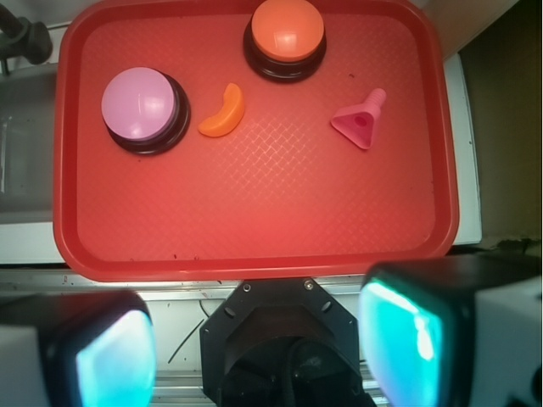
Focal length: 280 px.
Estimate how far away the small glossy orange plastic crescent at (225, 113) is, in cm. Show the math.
True span ≈ 5.7 cm
Opposite edges: (209, 137), (242, 91)
Span in the image = √((242 − 209)² + (137 − 91)²) = 57 px
Depth = focal length × true span ÷ span in the image = 280 × 5.7 ÷ 57 = 28.0 cm
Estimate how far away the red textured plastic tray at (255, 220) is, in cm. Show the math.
True span ≈ 40.9 cm
Opposite edges: (55, 140), (451, 140)
Span in the image = 451 − 55 = 396 px
Depth = focal length × true span ÷ span in the image = 280 × 40.9 ÷ 396 = 28.9 cm
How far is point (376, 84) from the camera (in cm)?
29.8
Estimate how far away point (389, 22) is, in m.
0.302
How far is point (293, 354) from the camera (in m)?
0.192
